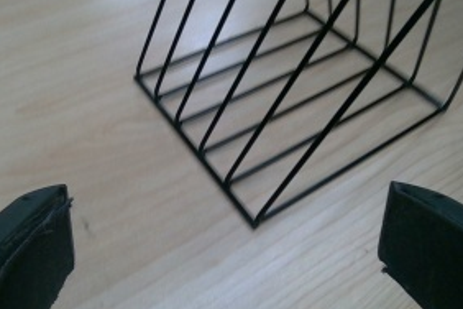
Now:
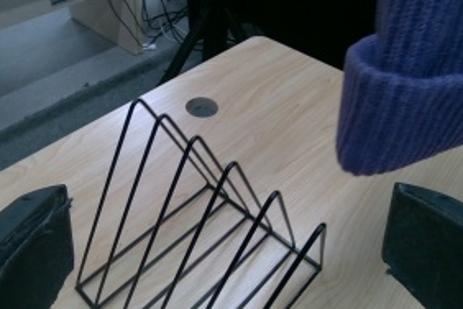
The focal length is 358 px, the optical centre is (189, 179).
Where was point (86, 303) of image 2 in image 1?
[144, 93]
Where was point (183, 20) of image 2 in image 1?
out of view
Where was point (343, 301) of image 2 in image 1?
out of view
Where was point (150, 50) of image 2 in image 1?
out of view
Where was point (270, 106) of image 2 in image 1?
out of view
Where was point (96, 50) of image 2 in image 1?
out of view
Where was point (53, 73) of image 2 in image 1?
out of view
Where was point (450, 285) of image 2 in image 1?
on the gripper
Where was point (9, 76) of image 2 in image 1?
out of view
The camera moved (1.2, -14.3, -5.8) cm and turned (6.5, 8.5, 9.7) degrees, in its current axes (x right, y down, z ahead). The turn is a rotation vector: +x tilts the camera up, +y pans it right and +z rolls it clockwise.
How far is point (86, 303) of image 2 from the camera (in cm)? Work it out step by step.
Match in image 1: (144, 93)
Lens distortion: small
Corrected for the turn = (144, 93) rotated by (-6.5, -8.5, -9.7) degrees = (79, 146)
Parallax in y = 146 - 303 = -157 px
Pixels from centre = 146 - 179 = -33 px
Depth = (focal length * move down - pixels from centre * move ahead) / parallax = (358 * (-14.3) - (-33) * (-5.8)) / (-157) = (-5119.4 - 191.4) / (-157) = -5310.8 / (-157) = 33.8 cm
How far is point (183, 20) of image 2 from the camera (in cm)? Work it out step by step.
Match in image 1: out of view, so can't triangulate
Depth by eye ~ 190.9 cm
